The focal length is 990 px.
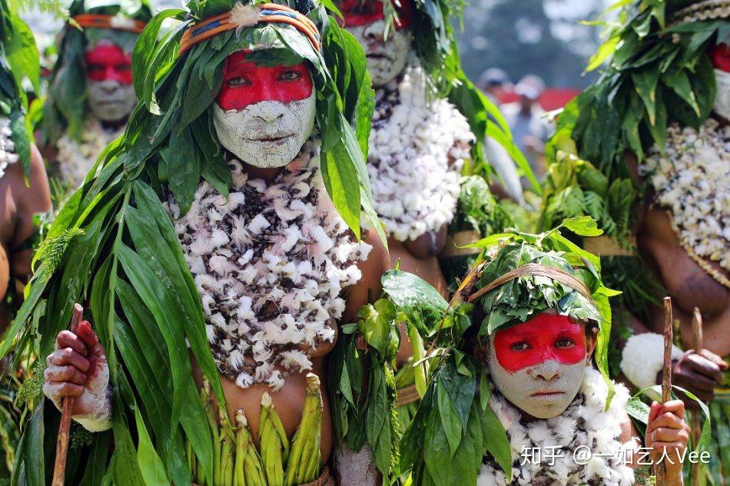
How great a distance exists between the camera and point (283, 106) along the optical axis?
3.12 m

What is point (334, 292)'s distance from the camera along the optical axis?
319 centimetres

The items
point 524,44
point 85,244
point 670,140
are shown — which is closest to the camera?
point 85,244

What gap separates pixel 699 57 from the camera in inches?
165

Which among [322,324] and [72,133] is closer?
[322,324]

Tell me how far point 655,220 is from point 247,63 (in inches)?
79.3

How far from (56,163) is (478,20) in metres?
22.7

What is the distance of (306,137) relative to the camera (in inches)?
128

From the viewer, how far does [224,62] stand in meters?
3.12

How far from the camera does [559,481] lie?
3.10m

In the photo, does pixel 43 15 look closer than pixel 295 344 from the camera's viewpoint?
No

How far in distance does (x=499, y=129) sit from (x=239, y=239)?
7.11ft

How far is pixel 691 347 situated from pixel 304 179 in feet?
6.15

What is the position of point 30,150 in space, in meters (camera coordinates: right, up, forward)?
(-1.36, 0.38, 4.01)

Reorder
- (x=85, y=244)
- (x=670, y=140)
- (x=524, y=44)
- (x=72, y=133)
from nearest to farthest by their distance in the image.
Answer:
1. (x=85, y=244)
2. (x=670, y=140)
3. (x=72, y=133)
4. (x=524, y=44)

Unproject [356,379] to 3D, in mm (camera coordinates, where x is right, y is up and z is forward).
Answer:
(-29, -450, 3250)

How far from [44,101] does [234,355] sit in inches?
130

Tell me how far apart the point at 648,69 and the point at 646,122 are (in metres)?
0.23

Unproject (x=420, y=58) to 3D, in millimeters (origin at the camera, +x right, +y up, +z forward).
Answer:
(250, 829, 4441)

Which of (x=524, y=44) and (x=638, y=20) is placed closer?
(x=638, y=20)

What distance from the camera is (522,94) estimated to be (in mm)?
10367

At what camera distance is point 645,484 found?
316cm

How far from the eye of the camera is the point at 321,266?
3178mm
